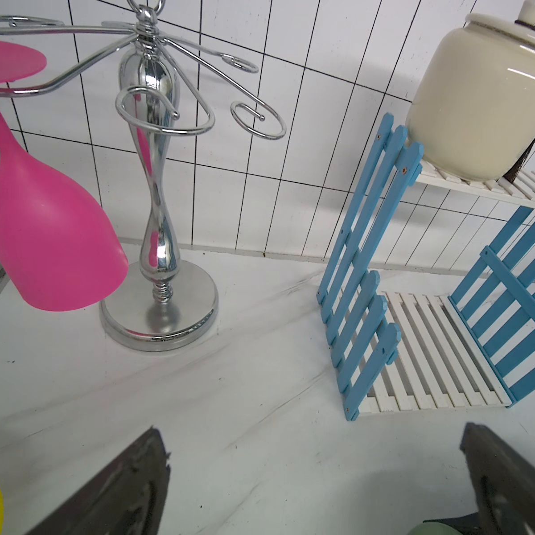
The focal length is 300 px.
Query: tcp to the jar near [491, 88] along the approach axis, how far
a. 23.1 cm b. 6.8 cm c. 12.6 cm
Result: a.
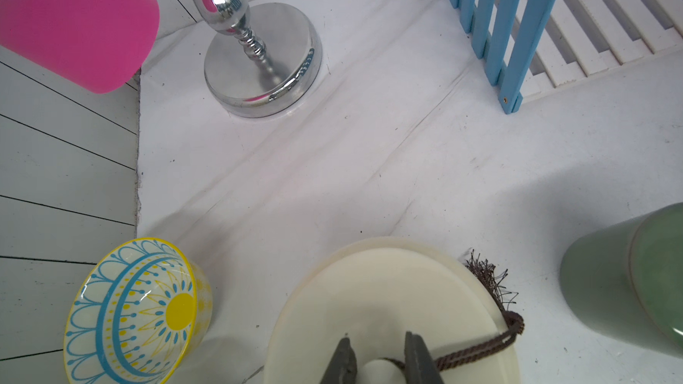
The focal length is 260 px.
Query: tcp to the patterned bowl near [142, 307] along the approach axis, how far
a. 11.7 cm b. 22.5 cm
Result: a.
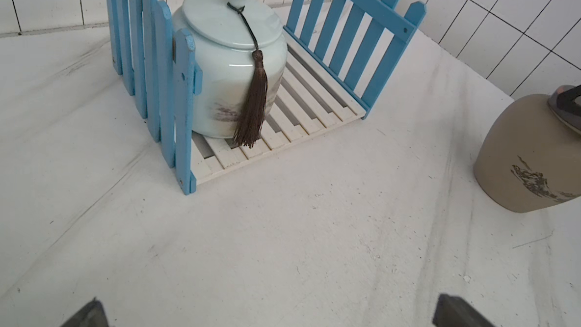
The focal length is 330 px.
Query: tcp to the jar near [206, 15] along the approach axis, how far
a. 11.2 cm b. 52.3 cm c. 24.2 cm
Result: c.
